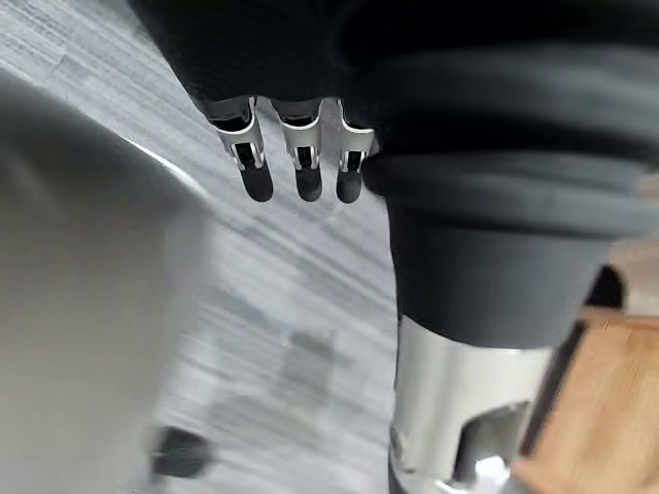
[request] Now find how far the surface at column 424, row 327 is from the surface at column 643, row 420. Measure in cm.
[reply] around 79.8 centimetres
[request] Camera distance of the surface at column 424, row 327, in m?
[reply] around 0.072 metres
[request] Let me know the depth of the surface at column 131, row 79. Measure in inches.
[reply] around 19.6 inches
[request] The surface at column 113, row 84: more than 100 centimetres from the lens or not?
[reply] no
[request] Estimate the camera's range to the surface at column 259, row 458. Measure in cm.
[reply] around 60.0 centimetres
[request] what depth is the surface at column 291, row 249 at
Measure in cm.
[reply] around 59.3 centimetres
